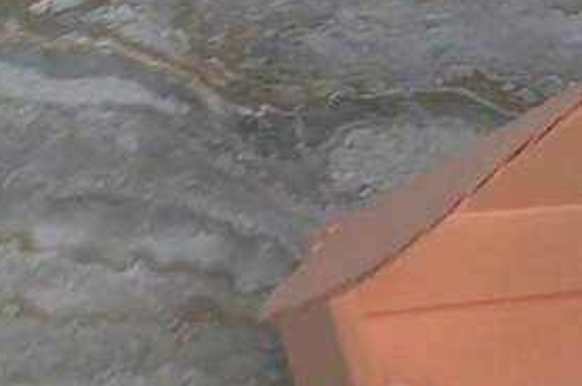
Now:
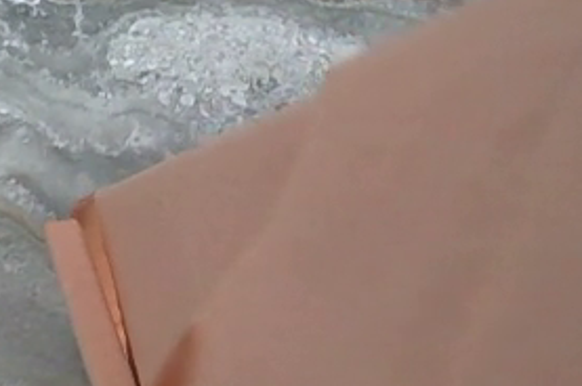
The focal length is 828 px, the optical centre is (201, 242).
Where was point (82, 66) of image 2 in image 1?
[309, 179]
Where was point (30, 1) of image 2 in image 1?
[255, 112]
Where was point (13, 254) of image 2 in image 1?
[275, 364]
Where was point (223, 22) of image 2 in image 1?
[425, 133]
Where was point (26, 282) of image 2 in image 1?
out of view
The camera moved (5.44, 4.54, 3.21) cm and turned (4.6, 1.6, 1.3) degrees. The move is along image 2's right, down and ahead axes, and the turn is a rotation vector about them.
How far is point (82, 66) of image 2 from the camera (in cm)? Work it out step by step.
Match in image 1: (309, 179)
Lens distortion: small
Corrected for the turn = (309, 179) rotated by (-4.6, -1.6, -1.3) degrees = (285, 244)
Disparity in x = 285 − 82 = 203 px
Pixels from centre = 285 − 201 = 84 px
Depth = (focal length × move right − pixels from centre × move ahead) ÷ disparity = (828 × 5.44 − 84 × 3.21) ÷ 203 = (4504.32 − 269.64) ÷ 203 = 4234.68 ÷ 203 = 20.9 cm
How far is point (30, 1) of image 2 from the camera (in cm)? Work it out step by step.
Match in image 1: (255, 112)
Lens distortion: small
Corrected for the turn = (255, 112) rotated by (-4.6, -1.6, -1.3) degrees = (229, 179)
Disparity in x = 229 − 30 = 199 px
Pixels from centre = 229 − 201 = 28 px
Depth = (focal length × move right − pixels from centre × move ahead) ÷ disparity = (828 × 5.44 − 28 × 3.21) ÷ 199 = (4504.32 − 89.88) ÷ 199 = 4414.44 ÷ 199 = 22.2 cm
